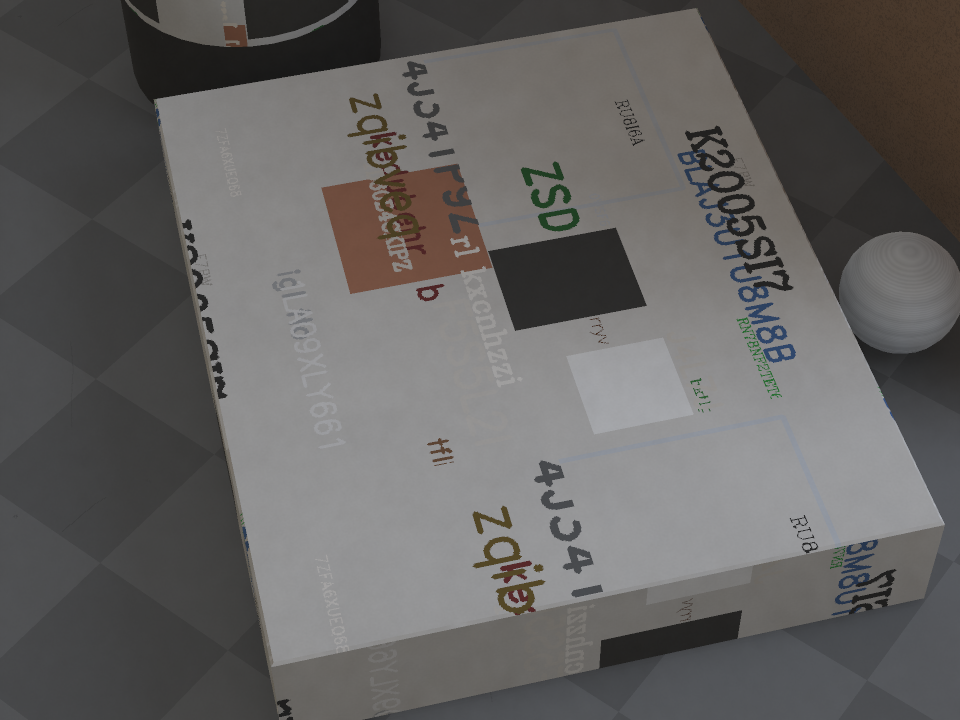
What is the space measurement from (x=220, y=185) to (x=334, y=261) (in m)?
0.05

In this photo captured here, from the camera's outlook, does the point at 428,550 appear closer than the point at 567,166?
Yes

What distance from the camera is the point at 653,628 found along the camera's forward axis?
549mm

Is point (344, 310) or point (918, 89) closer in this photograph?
point (344, 310)

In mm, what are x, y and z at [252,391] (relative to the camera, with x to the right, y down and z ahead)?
(-64, 9, 575)

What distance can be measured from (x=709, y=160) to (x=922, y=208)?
0.275 ft

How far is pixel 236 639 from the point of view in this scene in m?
0.57

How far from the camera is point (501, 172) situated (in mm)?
631

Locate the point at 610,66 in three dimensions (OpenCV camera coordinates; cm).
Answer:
(4.2, -9.5, 66.2)

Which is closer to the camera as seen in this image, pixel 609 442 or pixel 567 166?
pixel 609 442

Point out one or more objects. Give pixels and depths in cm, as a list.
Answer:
- ball [900, 292]: 60.4 cm

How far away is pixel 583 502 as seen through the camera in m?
0.55

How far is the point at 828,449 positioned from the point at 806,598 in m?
0.04

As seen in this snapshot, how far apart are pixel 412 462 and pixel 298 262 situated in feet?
0.27

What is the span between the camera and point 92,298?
2.125 ft

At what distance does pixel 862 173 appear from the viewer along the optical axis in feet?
2.23

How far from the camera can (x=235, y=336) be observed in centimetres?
58.8

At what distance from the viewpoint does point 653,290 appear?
23.57 inches
